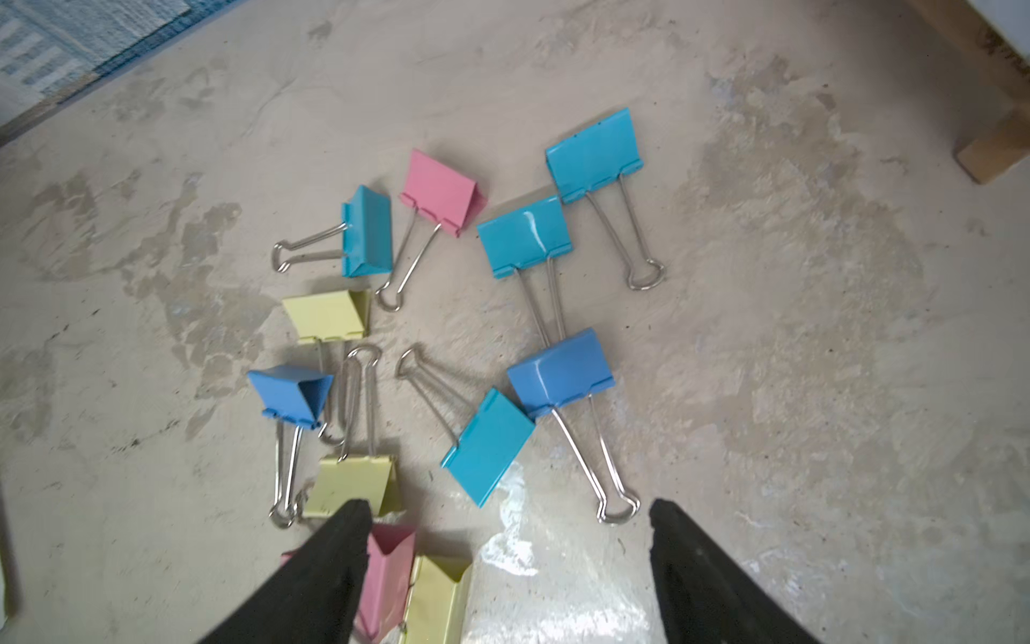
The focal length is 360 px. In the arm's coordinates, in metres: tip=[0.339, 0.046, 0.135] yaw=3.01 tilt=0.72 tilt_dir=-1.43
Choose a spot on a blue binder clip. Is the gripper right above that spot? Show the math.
Blue binder clip: pixel (484, 450)
Where the gripper would land: (559, 462)
Error right in the image ≈ -0.038 m
Error up in the image ≈ 0.007 m
Image right, in the arm's axes = (cos(yaw), sin(yaw)) = (cos(3.01), sin(3.01)) = (-0.991, 0.131)
Image up, in the arm's axes = (-sin(yaw), cos(yaw)) = (-0.131, -0.991)
Move = error right × image right + error up × image up = -0.038 × (-0.991, 0.131) + 0.007 × (-0.131, -0.991) = (0.037, -0.012) m
Goal = tip + move = (0.339, 0.046) + (0.037, -0.012) = (0.376, 0.034) m
Distance to move = √(0.037² + (-0.012)²) = 0.039 m
Lined up (within 0.02 m)? 0.039 ≥ 0.02, so no
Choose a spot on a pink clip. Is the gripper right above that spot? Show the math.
Pink clip: pixel (441, 193)
Where the gripper would land: (559, 462)
Error right in the image ≈ -0.069 m
Error up in the image ≈ 0.153 m
Image right, in the arm's axes = (cos(yaw), sin(yaw)) = (cos(3.01), sin(3.01)) = (-0.991, 0.131)
Image up, in the arm's axes = (-sin(yaw), cos(yaw)) = (-0.131, -0.991)
Move = error right × image right + error up × image up = -0.069 × (-0.991, 0.131) + 0.153 × (-0.131, -0.991) = (0.048, -0.161) m
Goal = tip + move = (0.339, 0.046) + (0.048, -0.161) = (0.387, -0.115) m
Distance to move = √(0.048² + (-0.161)²) = 0.168 m
Lined up (within 0.02 m)? 0.168 ≥ 0.02, so no
